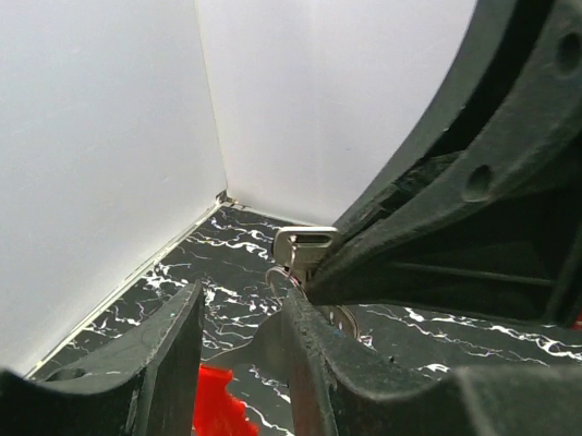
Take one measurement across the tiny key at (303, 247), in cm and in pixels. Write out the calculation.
True span: about 2.0 cm
Endpoints: (277, 230), (321, 259)
Apparent span = sqrt((321 - 277)^2 + (259 - 230)^2) = 53 px
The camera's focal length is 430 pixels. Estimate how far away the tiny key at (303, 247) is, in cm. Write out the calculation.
Depth = focal length * true span / apparent span = 430 * 2.0 / 53 = 16.2 cm
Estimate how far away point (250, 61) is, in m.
0.754
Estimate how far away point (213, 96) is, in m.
0.857
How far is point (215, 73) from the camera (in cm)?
81.8
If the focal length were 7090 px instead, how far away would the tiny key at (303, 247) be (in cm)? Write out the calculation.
Depth = focal length * true span / apparent span = 7090 * 2.0 / 53 = 267.5 cm
